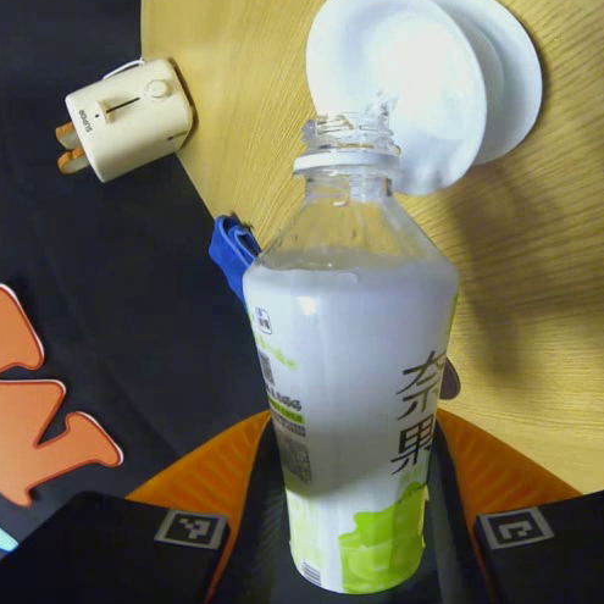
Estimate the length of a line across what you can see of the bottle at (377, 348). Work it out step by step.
True size ≈ 4.9 cm
Edges: (262, 370), (448, 336)
Apparent size = √((448 − 262)² + (370 − 336)²) = 189 px
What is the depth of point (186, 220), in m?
0.663
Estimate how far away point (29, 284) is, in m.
0.479
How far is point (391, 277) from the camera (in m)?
0.087
